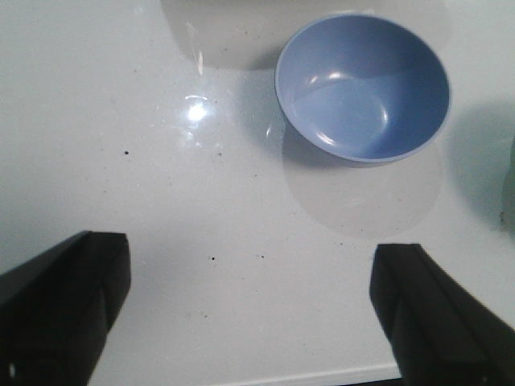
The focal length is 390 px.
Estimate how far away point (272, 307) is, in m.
0.292
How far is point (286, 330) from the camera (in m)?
0.287
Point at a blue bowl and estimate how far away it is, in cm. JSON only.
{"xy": [362, 88], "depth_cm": 35.7}
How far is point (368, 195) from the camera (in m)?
0.326
